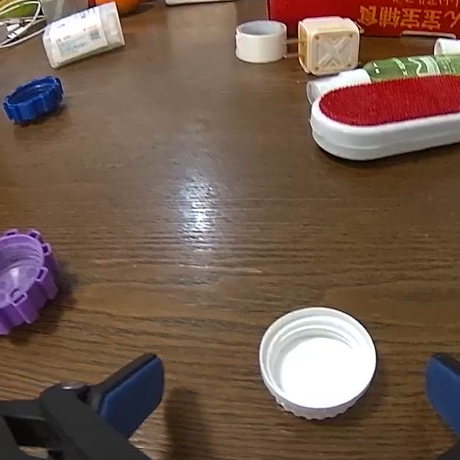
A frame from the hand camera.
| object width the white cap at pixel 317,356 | 4.1cm |
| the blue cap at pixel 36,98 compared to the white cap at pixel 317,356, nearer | the white cap |
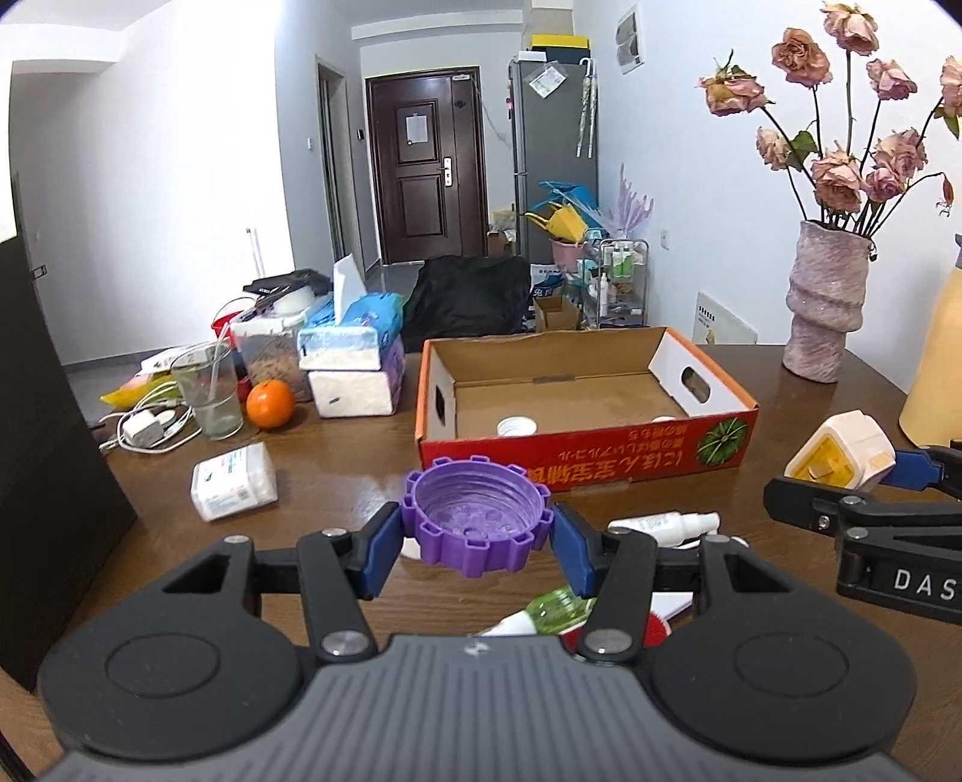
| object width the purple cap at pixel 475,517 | 4.9cm |
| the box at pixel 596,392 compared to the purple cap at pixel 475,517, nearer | the purple cap |
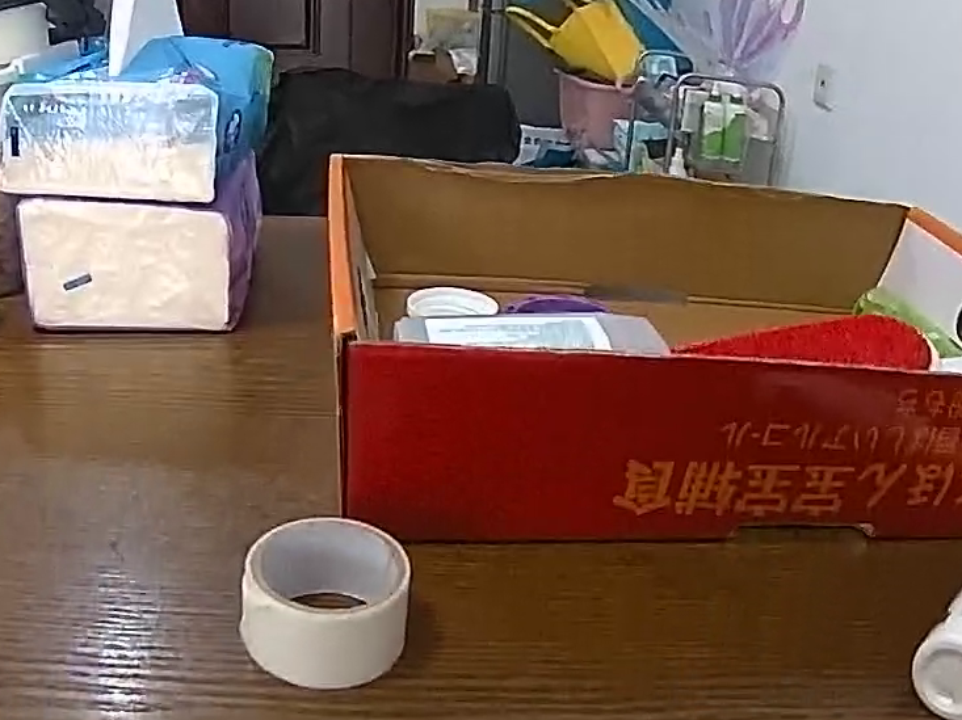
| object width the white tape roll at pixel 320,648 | 4.3cm |
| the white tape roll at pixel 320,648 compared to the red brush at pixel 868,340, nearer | the white tape roll |
